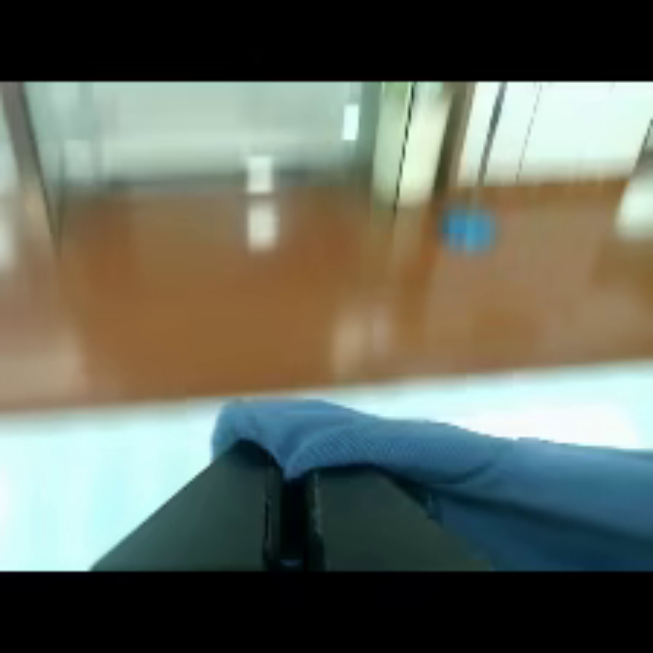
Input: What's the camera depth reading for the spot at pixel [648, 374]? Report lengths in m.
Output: Estimated at 1.015 m.
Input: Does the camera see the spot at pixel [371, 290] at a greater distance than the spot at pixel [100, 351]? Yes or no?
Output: Yes.
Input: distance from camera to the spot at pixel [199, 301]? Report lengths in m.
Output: The camera is 1.103 m from the spot at pixel [199, 301].
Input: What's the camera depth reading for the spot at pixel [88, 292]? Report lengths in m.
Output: Roughly 1.101 m.
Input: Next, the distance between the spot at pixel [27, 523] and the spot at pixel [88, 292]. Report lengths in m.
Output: It comes to 0.435 m.
